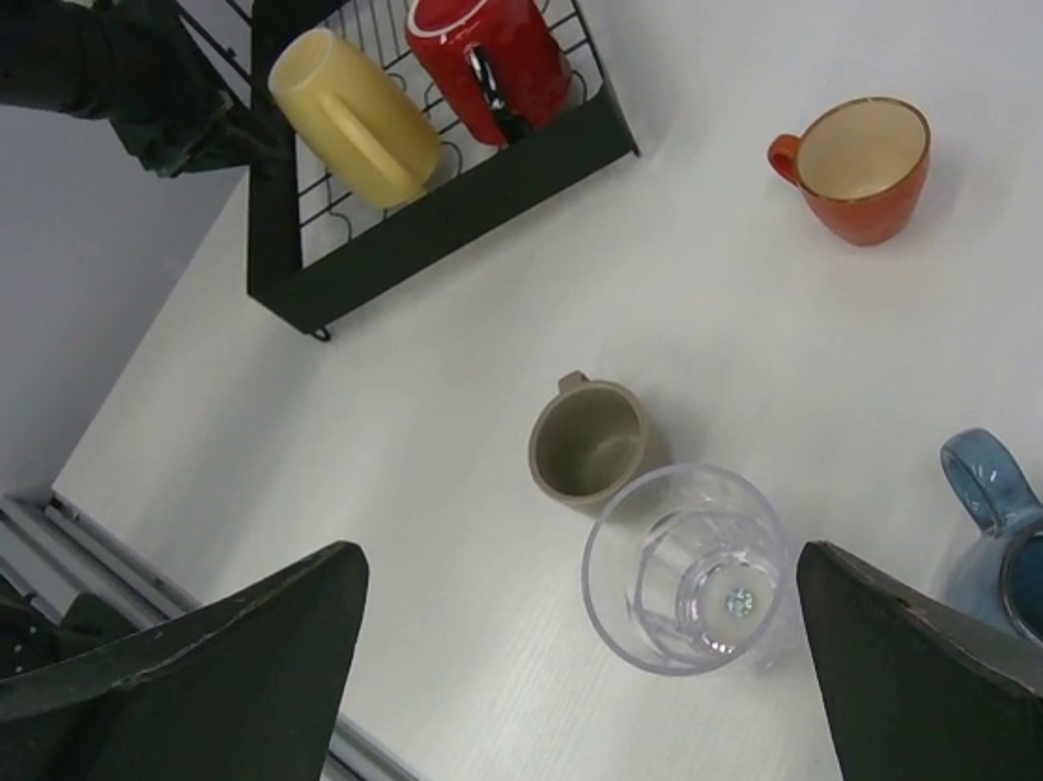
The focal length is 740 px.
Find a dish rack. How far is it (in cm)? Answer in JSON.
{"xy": [301, 281], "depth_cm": 49.8}
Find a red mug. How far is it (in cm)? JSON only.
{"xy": [492, 56], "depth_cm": 46.1}
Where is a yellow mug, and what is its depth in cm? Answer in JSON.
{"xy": [350, 113], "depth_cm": 47.6}
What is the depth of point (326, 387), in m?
0.548
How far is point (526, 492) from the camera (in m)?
0.435
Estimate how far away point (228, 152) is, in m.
0.486
